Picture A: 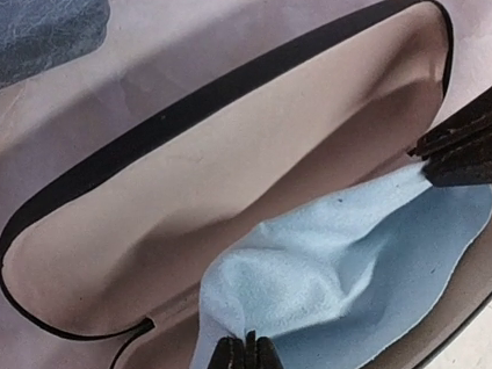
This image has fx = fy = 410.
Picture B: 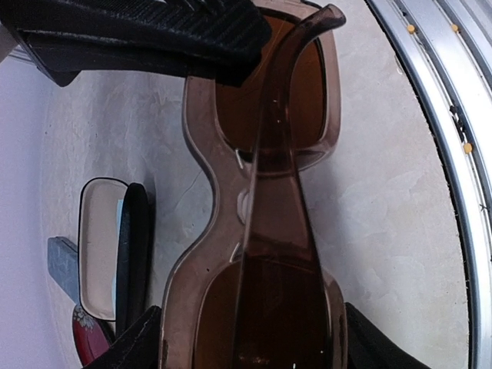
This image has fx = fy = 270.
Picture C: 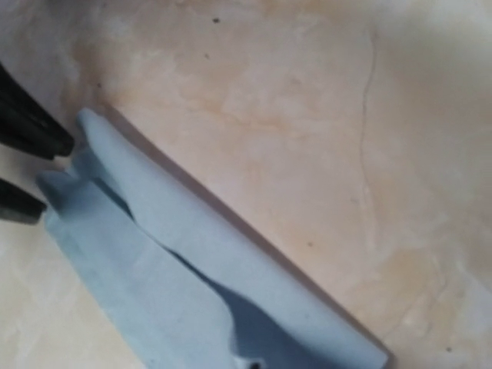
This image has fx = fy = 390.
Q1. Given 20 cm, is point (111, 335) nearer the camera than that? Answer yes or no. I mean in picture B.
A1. No.

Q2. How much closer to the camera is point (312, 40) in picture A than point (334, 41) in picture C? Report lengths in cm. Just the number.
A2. 3

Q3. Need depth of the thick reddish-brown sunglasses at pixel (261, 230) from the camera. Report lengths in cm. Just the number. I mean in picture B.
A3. 6

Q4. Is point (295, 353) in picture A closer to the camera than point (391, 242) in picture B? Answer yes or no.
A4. Yes.

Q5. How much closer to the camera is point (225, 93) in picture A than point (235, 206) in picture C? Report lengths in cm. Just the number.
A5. 4

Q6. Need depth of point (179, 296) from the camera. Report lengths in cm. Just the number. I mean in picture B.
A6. 7

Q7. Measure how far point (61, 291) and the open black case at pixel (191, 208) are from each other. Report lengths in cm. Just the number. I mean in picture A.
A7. 5

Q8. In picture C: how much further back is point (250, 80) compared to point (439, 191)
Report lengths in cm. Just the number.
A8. 3

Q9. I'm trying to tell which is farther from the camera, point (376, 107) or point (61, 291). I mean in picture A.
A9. point (376, 107)

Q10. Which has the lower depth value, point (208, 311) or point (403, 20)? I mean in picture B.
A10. point (208, 311)

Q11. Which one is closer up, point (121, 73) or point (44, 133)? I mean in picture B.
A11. point (121, 73)

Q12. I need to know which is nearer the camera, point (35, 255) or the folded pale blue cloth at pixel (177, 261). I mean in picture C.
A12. folded pale blue cloth at pixel (177, 261)

